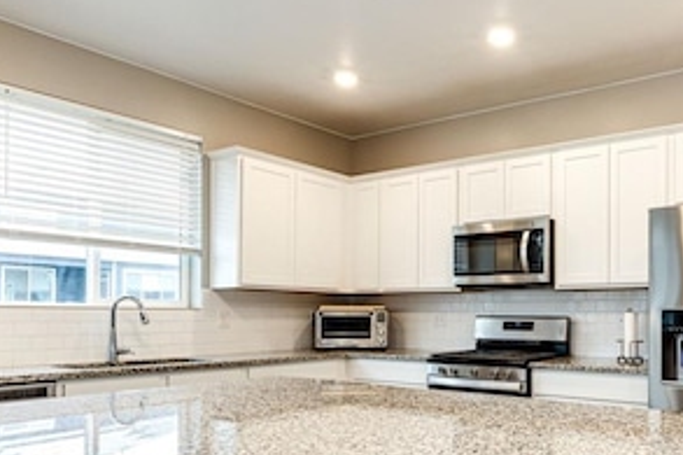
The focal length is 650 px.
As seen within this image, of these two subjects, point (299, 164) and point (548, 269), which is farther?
point (299, 164)

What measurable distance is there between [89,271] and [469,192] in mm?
2370

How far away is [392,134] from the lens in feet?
18.0

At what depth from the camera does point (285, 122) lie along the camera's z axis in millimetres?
5280

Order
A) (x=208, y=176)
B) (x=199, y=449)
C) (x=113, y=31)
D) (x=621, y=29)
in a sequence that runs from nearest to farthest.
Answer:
(x=199, y=449)
(x=621, y=29)
(x=113, y=31)
(x=208, y=176)

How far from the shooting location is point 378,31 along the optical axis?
3677mm

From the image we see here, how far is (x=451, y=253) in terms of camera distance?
4476 millimetres

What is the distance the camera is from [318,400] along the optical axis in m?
2.09

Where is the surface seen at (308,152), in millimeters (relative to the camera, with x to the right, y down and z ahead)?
(-202, -570, 5433)

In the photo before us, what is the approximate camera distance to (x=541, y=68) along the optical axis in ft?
13.0

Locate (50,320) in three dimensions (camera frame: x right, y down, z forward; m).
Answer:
(-1.53, 0.54, 3.98)

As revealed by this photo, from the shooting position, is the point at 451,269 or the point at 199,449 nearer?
the point at 199,449

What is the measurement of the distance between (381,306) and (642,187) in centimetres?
229

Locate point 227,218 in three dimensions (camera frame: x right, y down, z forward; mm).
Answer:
(-694, -39, 4581)

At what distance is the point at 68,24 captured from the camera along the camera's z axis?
393 centimetres

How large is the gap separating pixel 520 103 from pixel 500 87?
342 mm

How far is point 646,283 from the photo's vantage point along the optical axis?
3.40 metres

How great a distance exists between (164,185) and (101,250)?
57 centimetres

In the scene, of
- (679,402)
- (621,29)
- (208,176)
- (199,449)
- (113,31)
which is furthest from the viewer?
(208,176)

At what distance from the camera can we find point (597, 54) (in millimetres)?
3670

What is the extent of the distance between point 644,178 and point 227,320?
2940 millimetres

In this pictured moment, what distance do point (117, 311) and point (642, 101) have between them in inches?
137

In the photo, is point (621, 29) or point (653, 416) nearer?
point (653, 416)
